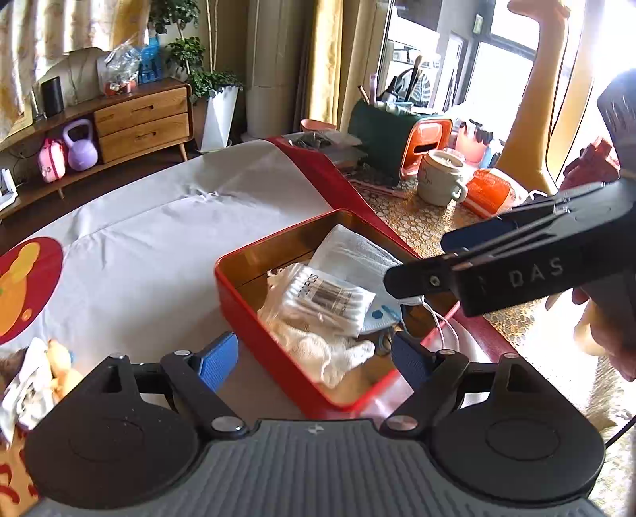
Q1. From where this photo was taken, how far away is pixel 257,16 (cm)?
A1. 118.4 cm.

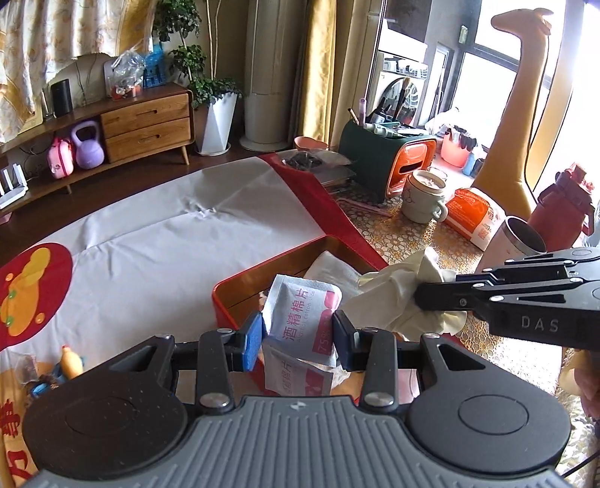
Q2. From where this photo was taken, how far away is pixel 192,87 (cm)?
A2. 130.6 cm.

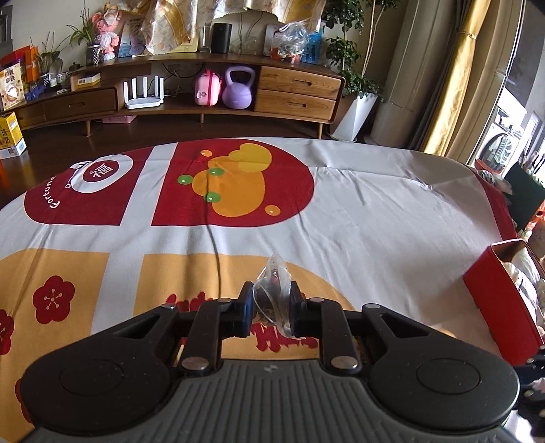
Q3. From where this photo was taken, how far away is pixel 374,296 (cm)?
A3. 24.3 cm.

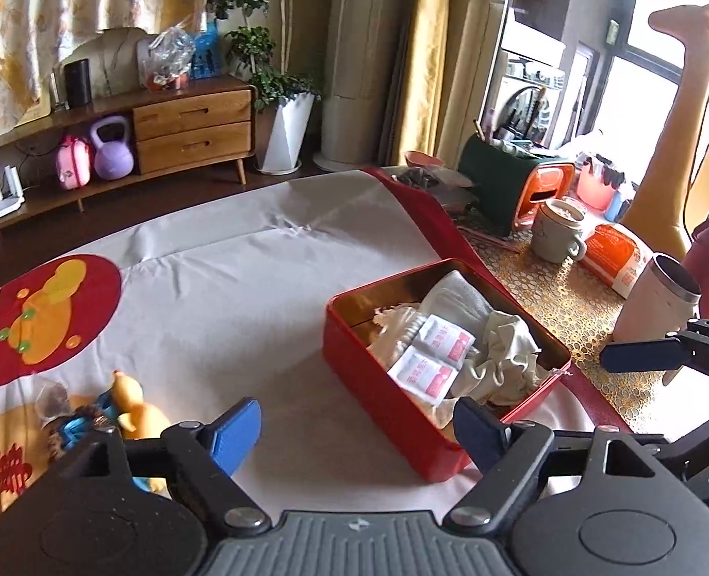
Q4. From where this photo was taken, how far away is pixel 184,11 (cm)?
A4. 120.8 cm.

